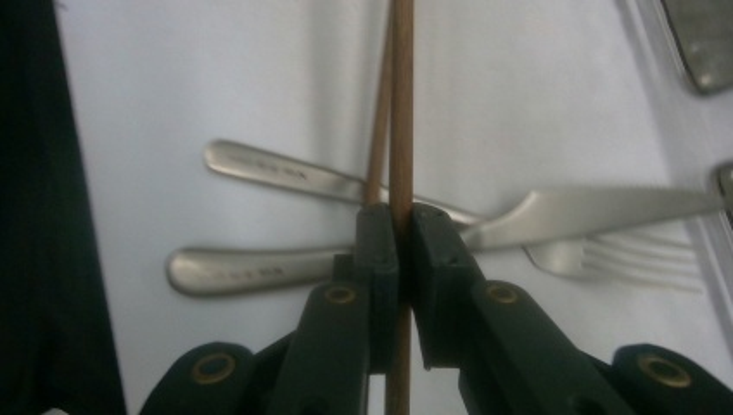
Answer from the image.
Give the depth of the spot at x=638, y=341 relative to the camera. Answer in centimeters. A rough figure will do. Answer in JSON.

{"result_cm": 16}

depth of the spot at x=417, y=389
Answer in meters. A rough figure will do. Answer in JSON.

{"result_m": 0.13}

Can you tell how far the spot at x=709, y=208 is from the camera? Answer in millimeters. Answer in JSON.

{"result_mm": 162}

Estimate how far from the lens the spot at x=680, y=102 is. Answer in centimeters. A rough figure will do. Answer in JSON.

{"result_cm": 18}

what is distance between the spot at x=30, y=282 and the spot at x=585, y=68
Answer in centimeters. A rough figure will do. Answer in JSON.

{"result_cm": 27}

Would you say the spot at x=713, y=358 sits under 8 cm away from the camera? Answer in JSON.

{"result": false}

